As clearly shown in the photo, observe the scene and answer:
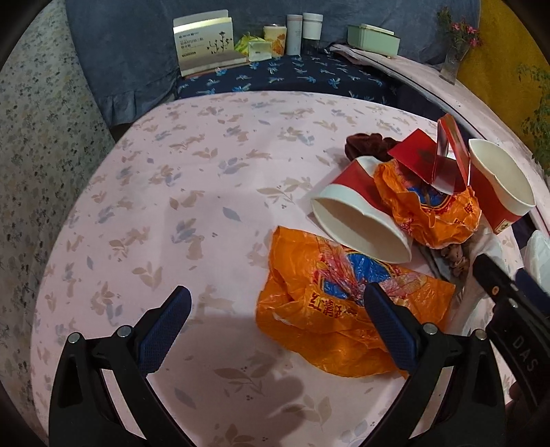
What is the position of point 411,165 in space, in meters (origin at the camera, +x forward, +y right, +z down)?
(0.144, 0.112, -0.048)

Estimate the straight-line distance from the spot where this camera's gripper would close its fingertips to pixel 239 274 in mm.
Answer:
36

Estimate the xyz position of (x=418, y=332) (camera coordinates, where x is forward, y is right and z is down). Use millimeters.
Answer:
(62, 57, 44)

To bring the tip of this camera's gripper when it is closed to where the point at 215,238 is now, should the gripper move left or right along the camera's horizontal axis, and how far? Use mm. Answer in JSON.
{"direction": "left", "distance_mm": 50}

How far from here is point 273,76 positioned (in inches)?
18.80

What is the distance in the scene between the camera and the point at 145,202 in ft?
0.651

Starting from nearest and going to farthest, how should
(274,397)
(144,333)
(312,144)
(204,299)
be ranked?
(144,333) < (274,397) < (204,299) < (312,144)

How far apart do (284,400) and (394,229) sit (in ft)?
0.457

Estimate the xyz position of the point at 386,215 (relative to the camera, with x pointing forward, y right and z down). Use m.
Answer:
(0.136, 0.078, -0.006)

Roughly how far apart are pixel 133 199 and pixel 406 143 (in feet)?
0.962

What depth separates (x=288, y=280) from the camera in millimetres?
127

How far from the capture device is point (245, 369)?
117 millimetres

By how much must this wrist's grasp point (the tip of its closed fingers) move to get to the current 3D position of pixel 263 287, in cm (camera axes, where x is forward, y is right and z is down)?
(1.9, -0.8, 1.2)

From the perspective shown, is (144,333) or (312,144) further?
(312,144)

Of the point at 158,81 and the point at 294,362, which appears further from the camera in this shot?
the point at 158,81

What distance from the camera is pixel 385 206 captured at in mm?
140

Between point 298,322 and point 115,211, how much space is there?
0.743 feet

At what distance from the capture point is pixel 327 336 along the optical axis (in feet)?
0.385

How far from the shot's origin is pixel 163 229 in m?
0.178

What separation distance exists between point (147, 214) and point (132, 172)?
93 mm

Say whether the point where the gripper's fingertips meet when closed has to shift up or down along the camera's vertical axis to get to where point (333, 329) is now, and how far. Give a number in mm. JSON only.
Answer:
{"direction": "down", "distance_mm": 32}

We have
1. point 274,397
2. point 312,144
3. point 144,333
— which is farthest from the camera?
point 312,144

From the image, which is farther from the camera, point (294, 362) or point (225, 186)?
point (225, 186)

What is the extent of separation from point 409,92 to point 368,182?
2.307 feet

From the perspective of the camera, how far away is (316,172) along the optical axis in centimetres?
21.3

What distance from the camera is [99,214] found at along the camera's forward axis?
0.192m
